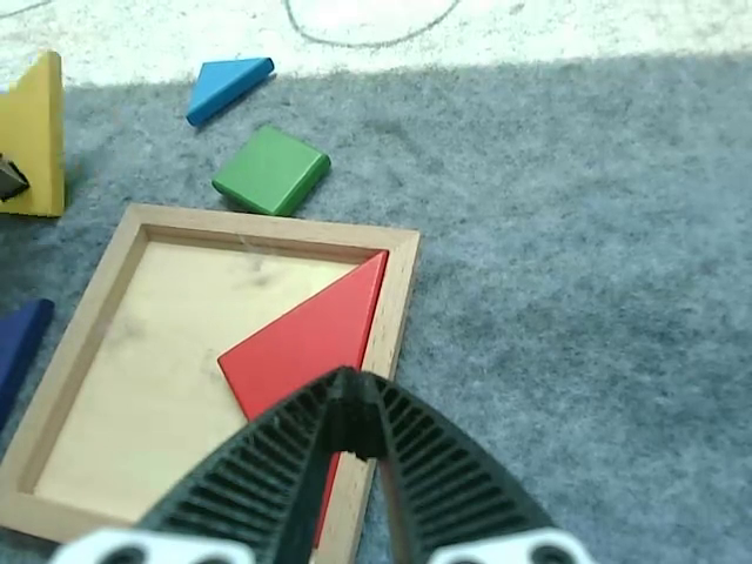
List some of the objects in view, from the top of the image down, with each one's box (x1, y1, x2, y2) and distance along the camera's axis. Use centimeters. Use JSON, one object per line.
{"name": "yellow triangle block", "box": [0, 52, 65, 216], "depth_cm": 22.4}
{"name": "light blue triangle block", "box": [187, 58, 275, 127], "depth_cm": 23.9}
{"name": "green square block", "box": [212, 126, 331, 216], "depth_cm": 21.1}
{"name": "wooden tray", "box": [0, 204, 419, 564], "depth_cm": 18.2}
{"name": "red triangle block", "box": [219, 251, 388, 544], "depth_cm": 17.4}
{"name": "dark blue block", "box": [0, 300, 54, 430], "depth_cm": 19.4}

